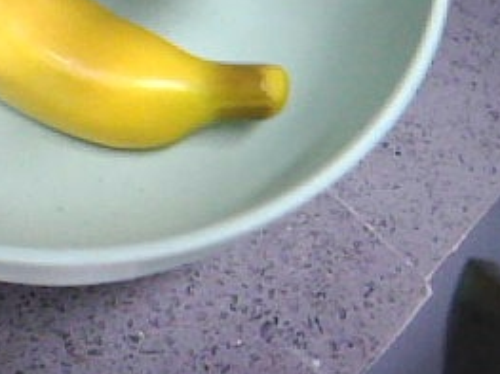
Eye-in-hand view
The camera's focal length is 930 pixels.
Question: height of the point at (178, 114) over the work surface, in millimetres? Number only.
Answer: 46

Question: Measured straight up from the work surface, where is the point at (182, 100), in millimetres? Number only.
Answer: 50

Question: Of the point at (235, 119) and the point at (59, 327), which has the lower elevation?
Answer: point at (59, 327)

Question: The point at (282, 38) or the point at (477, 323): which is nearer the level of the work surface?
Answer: point at (282, 38)

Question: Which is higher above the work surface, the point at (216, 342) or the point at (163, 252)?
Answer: point at (163, 252)

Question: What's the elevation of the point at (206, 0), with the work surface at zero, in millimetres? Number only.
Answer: 24

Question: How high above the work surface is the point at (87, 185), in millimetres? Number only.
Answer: 22

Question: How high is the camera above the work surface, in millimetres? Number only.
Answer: 270

